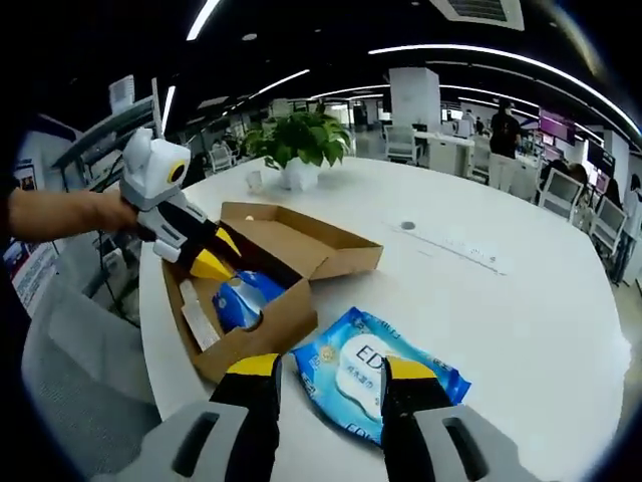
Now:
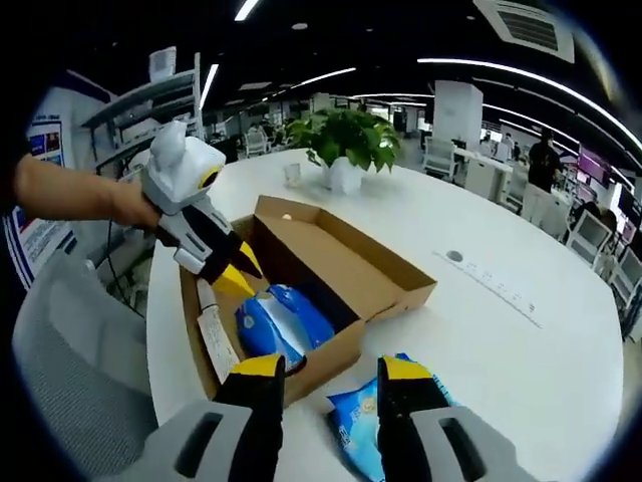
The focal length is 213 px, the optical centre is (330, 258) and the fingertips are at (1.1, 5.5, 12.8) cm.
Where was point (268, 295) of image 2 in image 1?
[237, 280]
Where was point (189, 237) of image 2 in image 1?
[164, 228]
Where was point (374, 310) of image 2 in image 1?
[313, 268]
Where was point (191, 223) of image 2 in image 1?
[165, 216]
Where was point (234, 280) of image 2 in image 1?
[208, 263]
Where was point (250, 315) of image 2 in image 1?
[223, 297]
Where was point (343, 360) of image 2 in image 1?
[301, 320]
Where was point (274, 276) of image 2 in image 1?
[241, 265]
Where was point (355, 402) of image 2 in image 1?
[313, 350]
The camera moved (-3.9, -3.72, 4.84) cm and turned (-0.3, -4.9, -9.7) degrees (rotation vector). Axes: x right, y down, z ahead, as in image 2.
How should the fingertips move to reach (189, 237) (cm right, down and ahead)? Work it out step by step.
In image 1: (164, 228)
Lens distortion: too large to triangulate
Depth ≈ 17.7 cm
Right of the camera ≈ -14.0 cm
Down from the camera ≈ -2.1 cm
Offset = (right, down, depth) − fingertips = (-14.0, -2.1, 17.7) − (1.1, 5.5, 12.8) = (-15.1, -7.6, 4.9) cm
Would closing now pinch that exact spot? no
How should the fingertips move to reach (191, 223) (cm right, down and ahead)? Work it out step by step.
In image 1: (165, 216)
Lens distortion: too large to triangulate
Depth ≈ 18.6 cm
Right of the camera ≈ -14.5 cm
Down from the camera ≈ -3.6 cm
Offset = (right, down, depth) − fingertips = (-14.5, -3.6, 18.6) − (1.1, 5.5, 12.8) = (-15.6, -9.1, 5.8) cm
Would closing now pinch that exact spot? no
